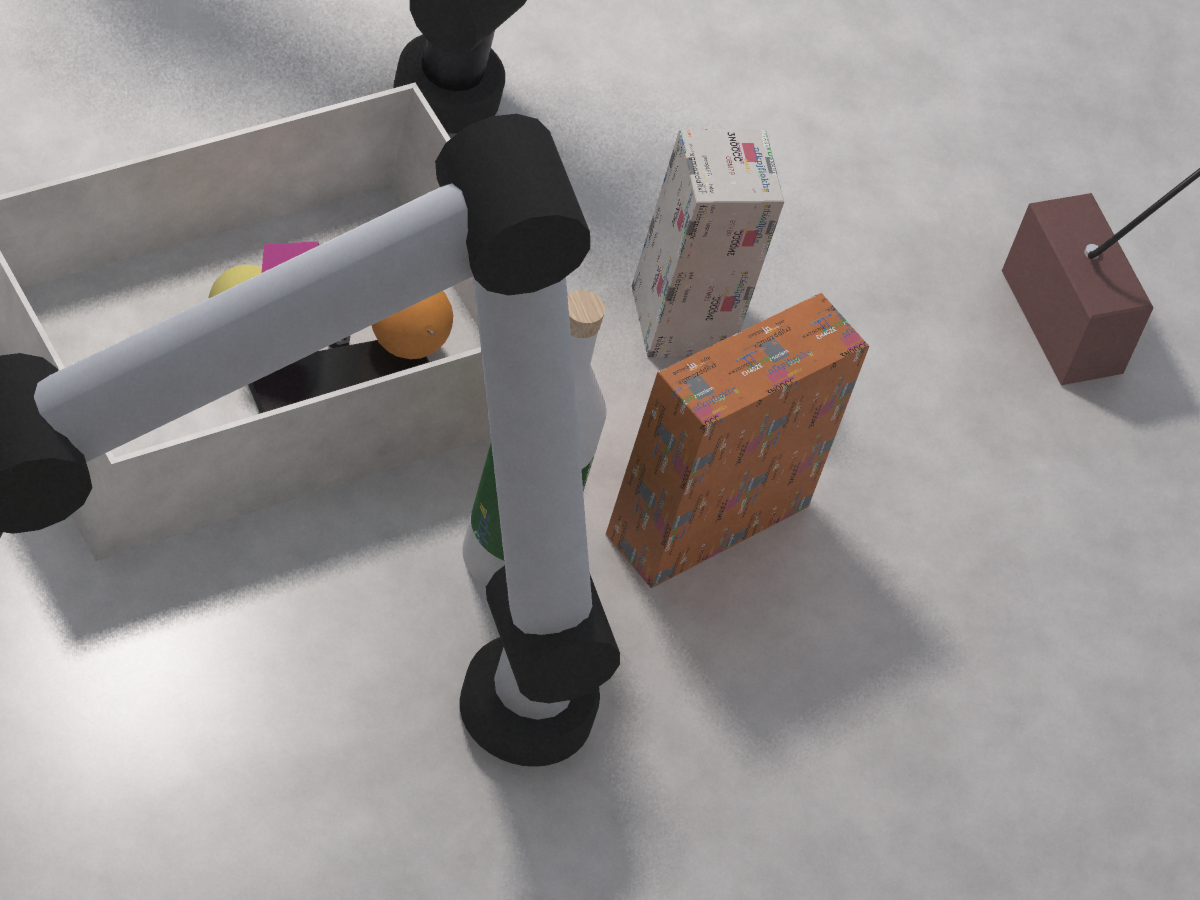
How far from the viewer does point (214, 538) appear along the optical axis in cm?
321.3

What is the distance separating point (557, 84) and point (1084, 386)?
50.6cm

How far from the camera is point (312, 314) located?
103.83 inches

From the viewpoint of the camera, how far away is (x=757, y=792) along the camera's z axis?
3166 millimetres

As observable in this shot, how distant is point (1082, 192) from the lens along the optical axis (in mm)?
3599

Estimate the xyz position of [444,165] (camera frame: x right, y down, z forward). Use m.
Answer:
(-0.097, -0.177, 2.660)

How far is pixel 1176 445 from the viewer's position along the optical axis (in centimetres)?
344.9

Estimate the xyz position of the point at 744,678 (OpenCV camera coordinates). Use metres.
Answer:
(0.109, 0.172, 3.227)

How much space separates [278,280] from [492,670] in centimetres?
58.1

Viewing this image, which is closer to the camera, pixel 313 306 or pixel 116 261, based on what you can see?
pixel 313 306

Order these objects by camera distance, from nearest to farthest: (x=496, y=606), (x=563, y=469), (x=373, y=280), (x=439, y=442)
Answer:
(x=373, y=280), (x=563, y=469), (x=496, y=606), (x=439, y=442)

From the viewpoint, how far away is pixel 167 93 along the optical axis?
3474mm

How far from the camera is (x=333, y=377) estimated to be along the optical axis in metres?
3.313

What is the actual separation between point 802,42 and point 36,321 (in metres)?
0.807

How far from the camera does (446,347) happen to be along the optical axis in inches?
132.42

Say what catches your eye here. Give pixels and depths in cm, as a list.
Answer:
- box (735, 438): 315.1 cm

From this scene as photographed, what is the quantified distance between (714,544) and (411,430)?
0.248 m

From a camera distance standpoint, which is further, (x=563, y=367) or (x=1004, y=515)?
(x=1004, y=515)
